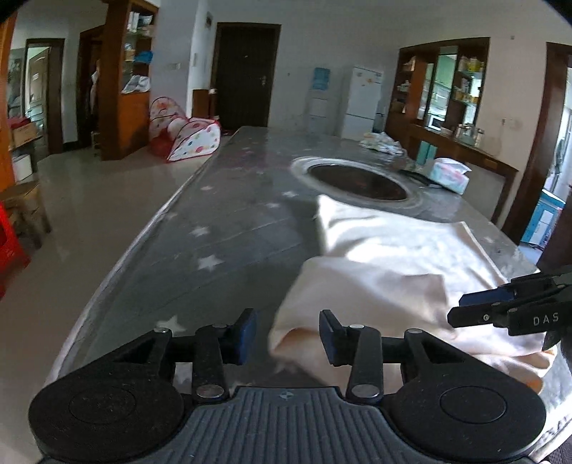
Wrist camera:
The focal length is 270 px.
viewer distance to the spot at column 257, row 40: 3281 millimeters
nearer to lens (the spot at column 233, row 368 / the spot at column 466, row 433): the spot at column 466, row 433
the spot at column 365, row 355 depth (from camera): 76 millimeters
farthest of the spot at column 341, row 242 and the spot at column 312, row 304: the spot at column 341, row 242
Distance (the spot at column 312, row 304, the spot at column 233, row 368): 76 millimeters
